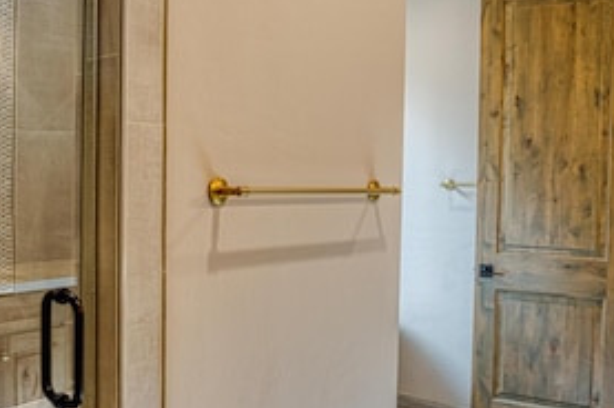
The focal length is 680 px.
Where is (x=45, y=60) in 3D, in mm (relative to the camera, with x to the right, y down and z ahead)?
(-779, -425, 2018)

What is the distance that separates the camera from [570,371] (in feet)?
10.8

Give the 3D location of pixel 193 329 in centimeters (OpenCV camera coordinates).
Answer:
(-24, 26, 144)

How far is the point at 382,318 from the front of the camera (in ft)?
6.66

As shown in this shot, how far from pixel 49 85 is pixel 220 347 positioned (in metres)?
1.01

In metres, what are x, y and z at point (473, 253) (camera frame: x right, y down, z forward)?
(0.88, 0.27, 3.65)

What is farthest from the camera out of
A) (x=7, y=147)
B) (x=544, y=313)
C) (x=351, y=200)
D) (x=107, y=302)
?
(x=544, y=313)

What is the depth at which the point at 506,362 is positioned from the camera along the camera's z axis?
3.47 m

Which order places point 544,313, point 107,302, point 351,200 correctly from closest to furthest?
1. point 107,302
2. point 351,200
3. point 544,313

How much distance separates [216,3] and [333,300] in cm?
82

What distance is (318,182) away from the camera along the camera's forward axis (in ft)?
5.73

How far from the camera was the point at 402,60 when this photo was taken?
6.76 ft

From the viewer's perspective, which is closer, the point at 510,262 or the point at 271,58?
the point at 271,58

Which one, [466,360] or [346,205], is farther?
[466,360]

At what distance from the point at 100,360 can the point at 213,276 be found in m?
0.29

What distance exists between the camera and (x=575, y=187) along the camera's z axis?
3.27 metres

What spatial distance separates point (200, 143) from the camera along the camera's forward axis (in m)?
1.43

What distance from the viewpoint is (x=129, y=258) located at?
1.30m

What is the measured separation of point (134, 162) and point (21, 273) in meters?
1.06

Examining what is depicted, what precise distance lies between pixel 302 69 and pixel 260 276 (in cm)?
51

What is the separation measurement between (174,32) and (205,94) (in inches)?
5.6

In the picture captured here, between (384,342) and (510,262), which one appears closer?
(384,342)

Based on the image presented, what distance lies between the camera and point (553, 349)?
131 inches
